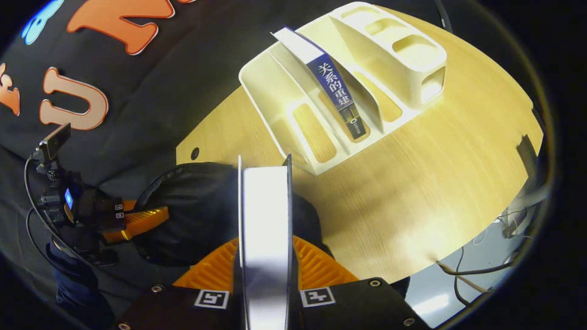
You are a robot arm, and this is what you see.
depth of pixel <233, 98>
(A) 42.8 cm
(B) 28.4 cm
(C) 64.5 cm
C

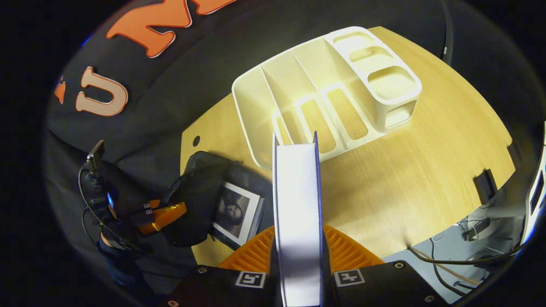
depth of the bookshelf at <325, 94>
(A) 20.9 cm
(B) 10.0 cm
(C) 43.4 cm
C

